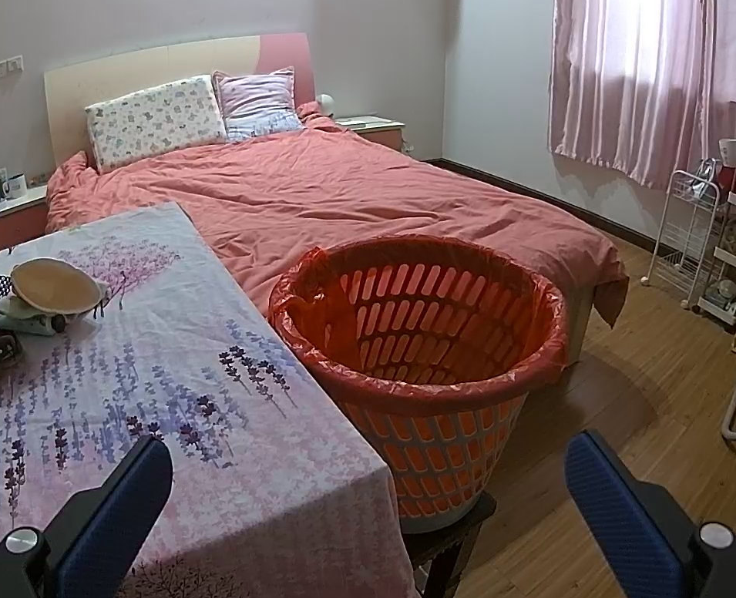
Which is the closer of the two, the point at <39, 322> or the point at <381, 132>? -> point at <39, 322>
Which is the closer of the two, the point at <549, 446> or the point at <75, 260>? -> point at <75, 260>
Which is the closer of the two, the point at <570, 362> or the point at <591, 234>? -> point at <591, 234>
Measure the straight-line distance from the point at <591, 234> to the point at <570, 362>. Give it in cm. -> 42.1
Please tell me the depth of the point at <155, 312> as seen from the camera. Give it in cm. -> 38.9
